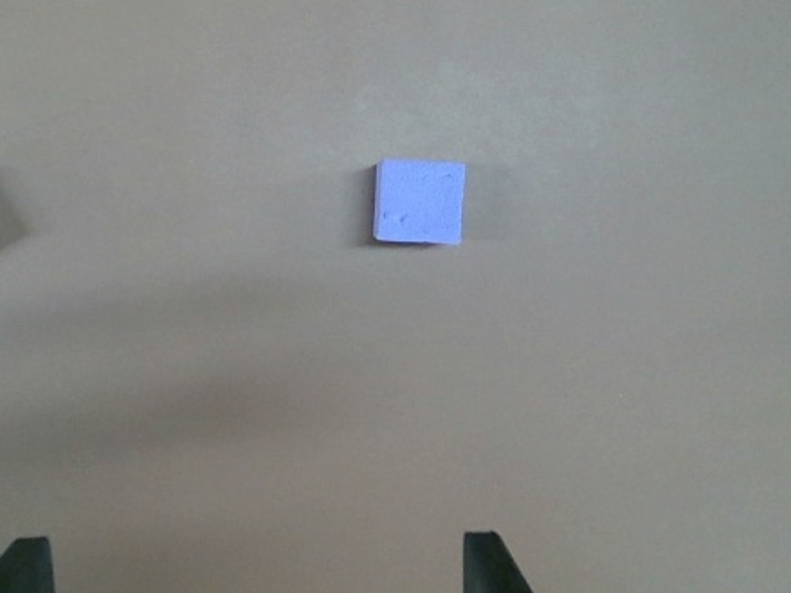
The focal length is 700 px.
Query: Would the lilac cube remain out ahead of the end effector after it moves 70cm forward?
Result: No.
Query: Could you tell me the side and height adjustment to line the gripper up with the lilac cube? (Unit: centimetres) Answer in a sentence.
Result: The alignment correction needed for the lilac cube in the gripper frame is 9.7cm right and 8.4cm up.
